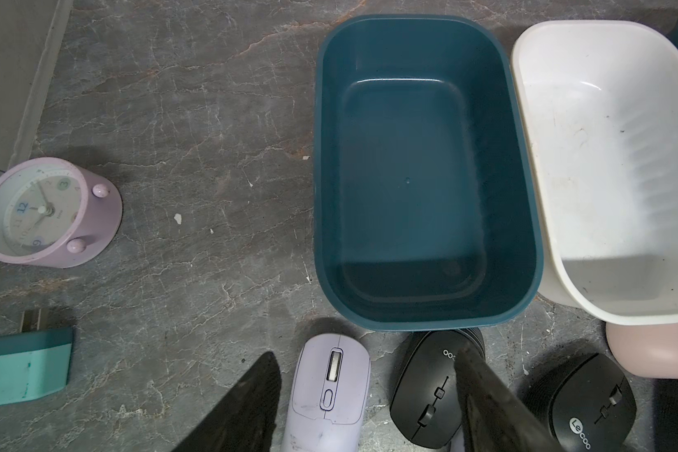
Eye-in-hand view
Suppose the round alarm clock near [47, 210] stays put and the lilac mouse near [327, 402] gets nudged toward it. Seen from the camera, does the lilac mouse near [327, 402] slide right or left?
left
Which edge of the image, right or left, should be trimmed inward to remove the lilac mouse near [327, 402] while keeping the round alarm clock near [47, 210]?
right
